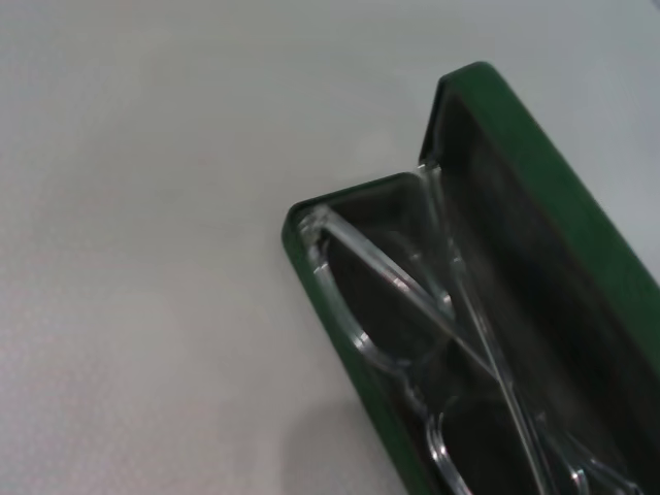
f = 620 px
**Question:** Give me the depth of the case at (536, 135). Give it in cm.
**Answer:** About 19.8 centimeters from the camera.

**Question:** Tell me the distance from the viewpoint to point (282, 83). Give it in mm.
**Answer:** Point (282, 83) sits about 287 millimeters away.

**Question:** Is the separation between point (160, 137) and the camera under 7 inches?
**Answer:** No

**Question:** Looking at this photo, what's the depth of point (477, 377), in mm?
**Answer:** It's about 220 millimeters away.

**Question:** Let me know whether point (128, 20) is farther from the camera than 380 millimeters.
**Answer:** No

